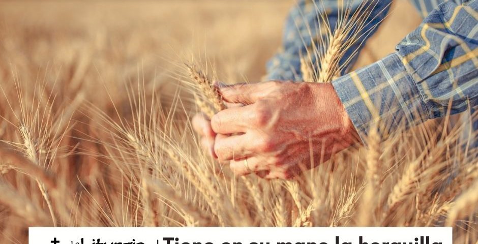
Q1. how far is the spot at (428, 105) from the wheat ear @ (35, 160) in real life
A1. about 14.5 in

Q2. How far are the spot at (311, 107) and the spot at (442, 10) from each other?
A2. about 6.2 in

Q3. Estimate the distance between the camera and the wheat ear @ (35, 160).
A3. about 18.5 in

Q4. Estimate depth: the spot at (311, 107).
A4. about 18.7 in

Q5. Depth reading at the spot at (442, 10)?
A5. about 19.0 in

Q6. More than 10 in between the camera and the spot at (354, 123)? (yes/no)
A6. yes

